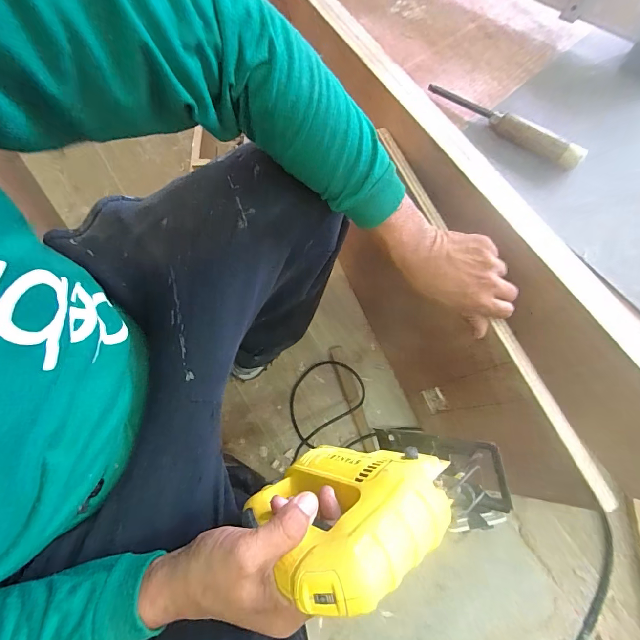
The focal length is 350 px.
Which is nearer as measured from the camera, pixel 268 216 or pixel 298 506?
pixel 298 506

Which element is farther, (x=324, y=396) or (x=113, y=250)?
(x=324, y=396)

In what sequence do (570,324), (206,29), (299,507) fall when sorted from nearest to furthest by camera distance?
(206,29), (299,507), (570,324)

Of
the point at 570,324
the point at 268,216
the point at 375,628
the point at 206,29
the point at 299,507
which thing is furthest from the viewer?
the point at 375,628

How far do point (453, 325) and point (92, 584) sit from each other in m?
0.488

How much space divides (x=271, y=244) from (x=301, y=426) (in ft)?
1.585

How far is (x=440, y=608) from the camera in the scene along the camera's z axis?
0.674 m

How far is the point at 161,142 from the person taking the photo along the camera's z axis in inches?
35.79

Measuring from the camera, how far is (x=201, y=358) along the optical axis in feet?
1.216

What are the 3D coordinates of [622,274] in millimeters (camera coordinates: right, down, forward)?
(388, -59, 447)

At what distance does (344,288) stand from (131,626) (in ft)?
2.192

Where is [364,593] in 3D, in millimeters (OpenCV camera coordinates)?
(29, 178, 227)

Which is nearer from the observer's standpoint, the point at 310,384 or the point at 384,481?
the point at 384,481

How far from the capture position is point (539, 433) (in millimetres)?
427

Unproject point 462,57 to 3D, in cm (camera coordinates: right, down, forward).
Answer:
(21.9, -40.3, 53.6)

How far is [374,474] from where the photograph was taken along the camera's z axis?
31.6 centimetres

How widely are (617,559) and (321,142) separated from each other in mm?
941

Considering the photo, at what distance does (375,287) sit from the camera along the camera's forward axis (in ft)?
2.330

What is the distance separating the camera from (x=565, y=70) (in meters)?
0.530

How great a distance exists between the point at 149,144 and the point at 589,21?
3.055ft

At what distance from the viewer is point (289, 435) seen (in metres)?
0.754

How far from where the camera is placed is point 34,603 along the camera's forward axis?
278 mm

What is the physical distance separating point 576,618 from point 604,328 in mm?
627
